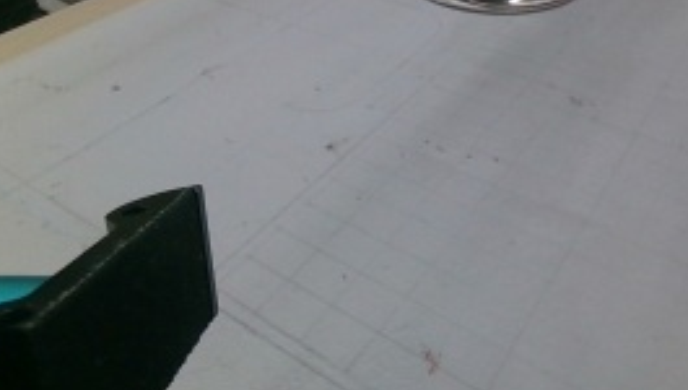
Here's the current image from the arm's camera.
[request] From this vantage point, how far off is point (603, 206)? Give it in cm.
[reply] 25.6
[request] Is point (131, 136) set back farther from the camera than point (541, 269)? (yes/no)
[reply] yes
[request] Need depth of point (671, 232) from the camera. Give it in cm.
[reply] 24.0
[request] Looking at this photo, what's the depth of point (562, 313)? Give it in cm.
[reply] 21.8
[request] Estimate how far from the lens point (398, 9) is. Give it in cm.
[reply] 42.4
